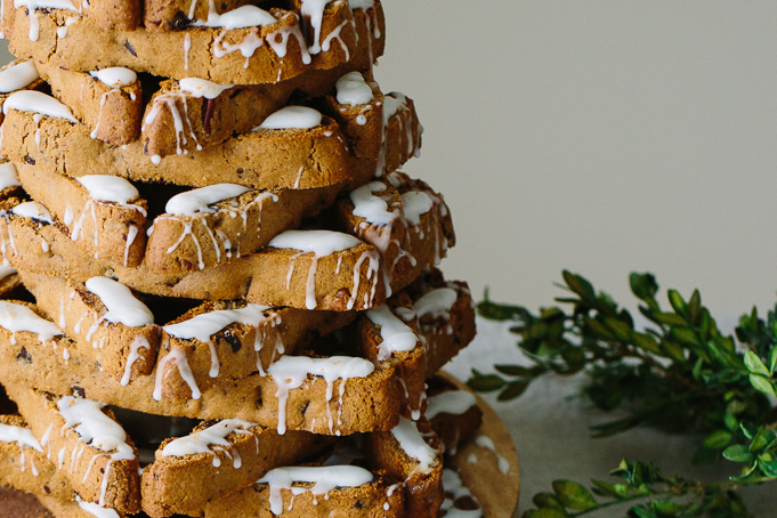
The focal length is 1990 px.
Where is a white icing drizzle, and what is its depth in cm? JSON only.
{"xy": [312, 477], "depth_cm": 76.5}
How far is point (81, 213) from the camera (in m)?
0.746
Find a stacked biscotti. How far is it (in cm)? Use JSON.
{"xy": [195, 201], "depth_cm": 73.9}
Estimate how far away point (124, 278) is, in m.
0.757
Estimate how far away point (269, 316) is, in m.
0.756
